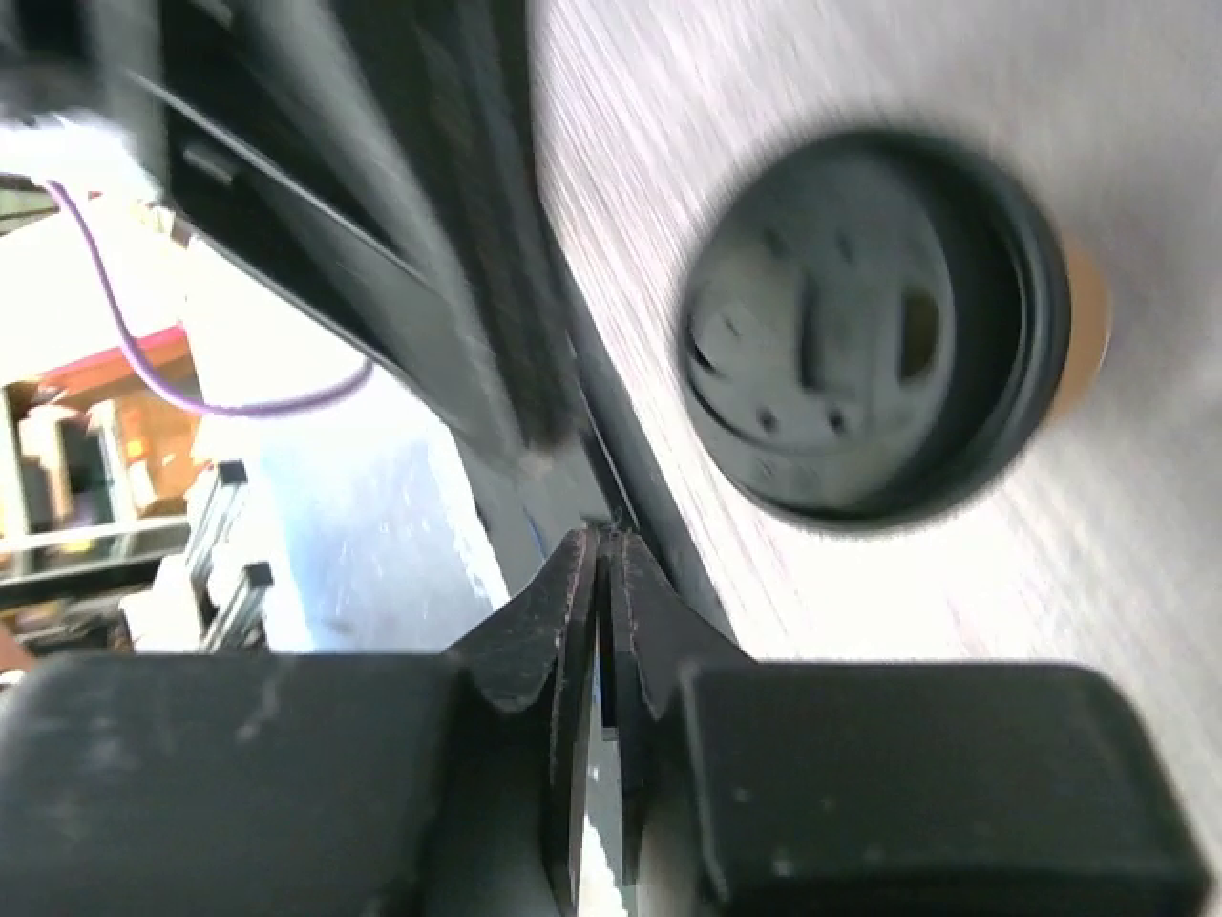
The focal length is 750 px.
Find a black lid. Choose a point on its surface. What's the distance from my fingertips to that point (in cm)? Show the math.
Where the fingertips would meet: pixel (599, 548), depth ≈ 14.9 cm
Black lid: pixel (875, 323), depth ≈ 14.1 cm
Forward = object depth - fingertip depth = 14.1 - 14.9 = -0.8 cm
Right of the fingertips ≈ 5.2 cm
Down from the fingertips ≈ -4.3 cm
Straight-line distance = sqrt(forward^2 + right^2 + down^2) = sqrt((-0.8)^2 + 5.2^2 + (-4.3)^2) = 6.8 cm
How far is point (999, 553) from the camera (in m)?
0.228
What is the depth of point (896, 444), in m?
0.140
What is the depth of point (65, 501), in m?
3.311
